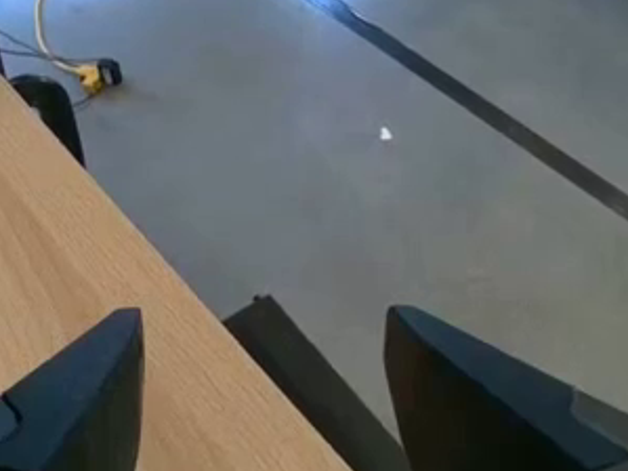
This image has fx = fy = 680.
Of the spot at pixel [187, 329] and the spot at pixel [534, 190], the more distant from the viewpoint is the spot at pixel [534, 190].
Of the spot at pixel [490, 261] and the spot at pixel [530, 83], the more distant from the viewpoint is the spot at pixel [530, 83].
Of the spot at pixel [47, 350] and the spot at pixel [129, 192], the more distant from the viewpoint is the spot at pixel [129, 192].
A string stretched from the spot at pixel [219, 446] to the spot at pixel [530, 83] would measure 2.0 m.
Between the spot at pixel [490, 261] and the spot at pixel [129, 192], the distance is 0.9 m.
